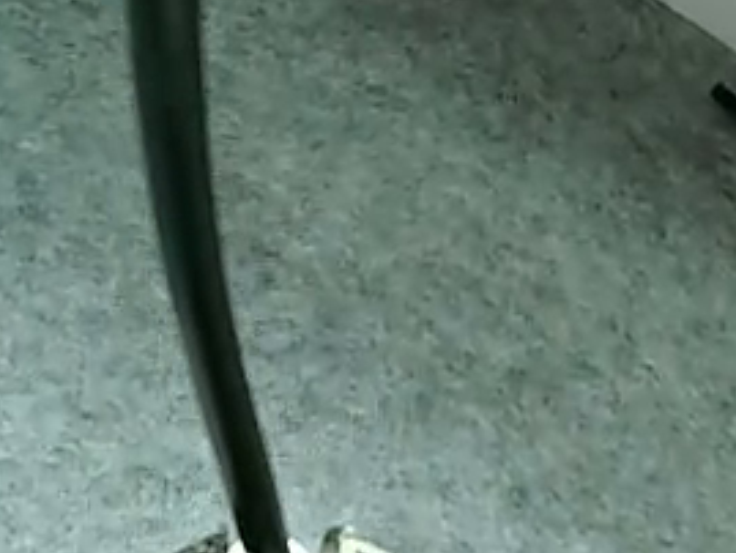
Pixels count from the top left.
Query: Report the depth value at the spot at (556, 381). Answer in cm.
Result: 26.5 centimetres
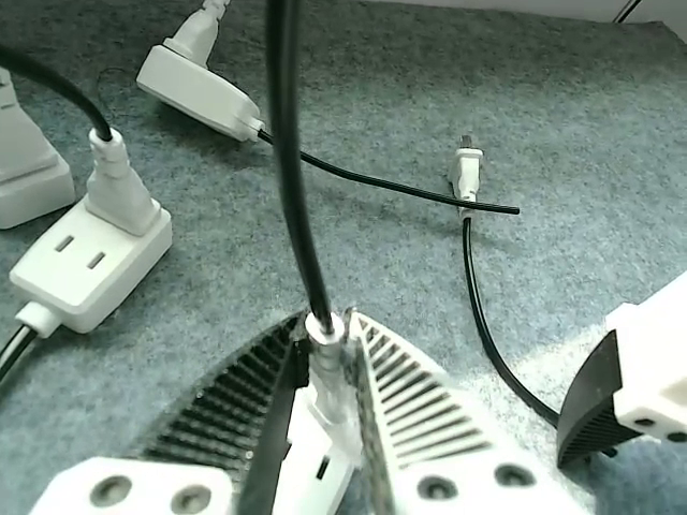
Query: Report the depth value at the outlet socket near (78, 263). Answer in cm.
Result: 15.7 centimetres
